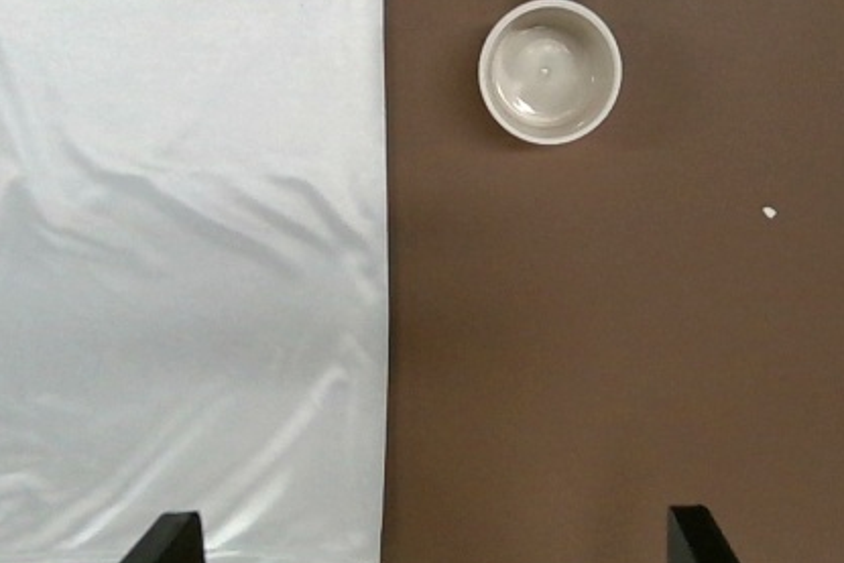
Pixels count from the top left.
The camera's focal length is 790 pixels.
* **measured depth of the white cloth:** 621 mm.
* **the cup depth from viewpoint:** 599 mm.
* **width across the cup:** 101 mm.
